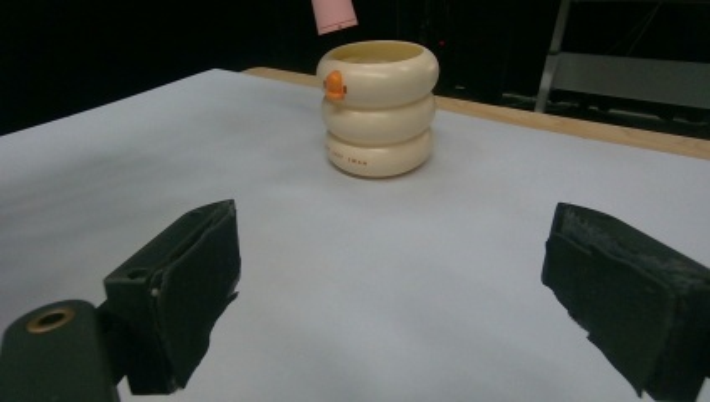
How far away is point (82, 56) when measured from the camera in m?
0.814

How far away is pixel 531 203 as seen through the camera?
286 millimetres

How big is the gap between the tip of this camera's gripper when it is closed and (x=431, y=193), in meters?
0.201

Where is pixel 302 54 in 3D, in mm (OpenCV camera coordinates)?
(-195, -544, 1356)

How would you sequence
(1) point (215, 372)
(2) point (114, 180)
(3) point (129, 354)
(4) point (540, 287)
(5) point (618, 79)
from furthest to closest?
(5) point (618, 79) → (2) point (114, 180) → (4) point (540, 287) → (1) point (215, 372) → (3) point (129, 354)

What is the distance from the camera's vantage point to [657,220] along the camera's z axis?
261 mm

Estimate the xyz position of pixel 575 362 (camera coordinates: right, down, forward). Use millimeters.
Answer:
(109, 81, 179)

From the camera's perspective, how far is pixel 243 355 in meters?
0.193

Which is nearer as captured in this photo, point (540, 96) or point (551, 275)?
point (551, 275)

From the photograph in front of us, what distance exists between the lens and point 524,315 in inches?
7.97

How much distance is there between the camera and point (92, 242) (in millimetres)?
276

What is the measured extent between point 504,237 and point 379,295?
0.102 m

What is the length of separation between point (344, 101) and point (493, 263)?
0.163m

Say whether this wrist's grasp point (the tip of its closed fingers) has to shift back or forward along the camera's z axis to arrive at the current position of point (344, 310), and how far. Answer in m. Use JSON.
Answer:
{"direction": "forward", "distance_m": 0.101}

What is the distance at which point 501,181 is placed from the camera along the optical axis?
0.313m

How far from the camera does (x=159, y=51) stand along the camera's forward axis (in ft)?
3.073

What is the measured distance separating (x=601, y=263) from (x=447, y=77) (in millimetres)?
2004

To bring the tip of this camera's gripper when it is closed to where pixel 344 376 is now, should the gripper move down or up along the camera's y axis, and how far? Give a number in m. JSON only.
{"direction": "down", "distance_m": 0.081}

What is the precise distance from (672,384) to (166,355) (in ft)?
0.278

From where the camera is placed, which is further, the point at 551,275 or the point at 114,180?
the point at 114,180

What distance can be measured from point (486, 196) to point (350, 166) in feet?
0.382

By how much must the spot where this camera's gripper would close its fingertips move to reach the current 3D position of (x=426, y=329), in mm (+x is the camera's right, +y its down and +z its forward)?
(30, 64, 87)

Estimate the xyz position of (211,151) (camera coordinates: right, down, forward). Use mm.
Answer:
(-154, -52, 392)

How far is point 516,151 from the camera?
35.6cm

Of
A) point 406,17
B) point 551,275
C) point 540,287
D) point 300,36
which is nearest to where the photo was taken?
point 551,275

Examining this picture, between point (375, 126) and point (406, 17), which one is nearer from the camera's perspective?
point (375, 126)

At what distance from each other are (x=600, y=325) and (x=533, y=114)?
464 mm
